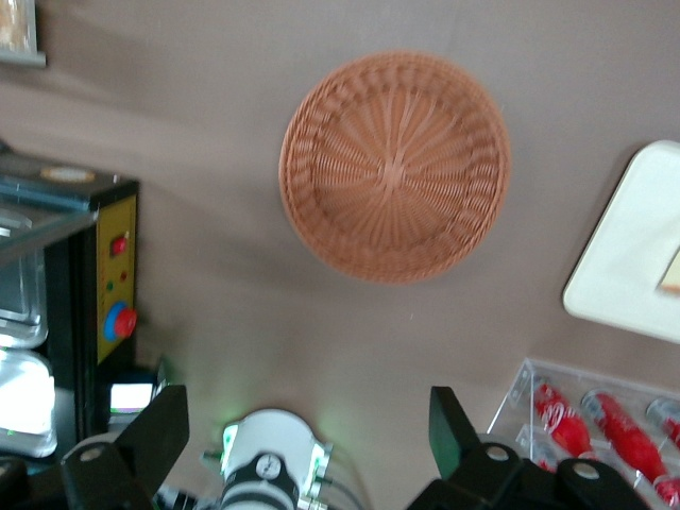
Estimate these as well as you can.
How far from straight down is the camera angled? 21°
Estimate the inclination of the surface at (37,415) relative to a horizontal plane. 4°
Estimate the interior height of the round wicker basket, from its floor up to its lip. 5 cm
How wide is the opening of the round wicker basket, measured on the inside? 28 cm
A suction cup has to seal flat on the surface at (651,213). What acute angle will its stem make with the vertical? 0°
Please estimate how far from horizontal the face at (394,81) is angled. 52°
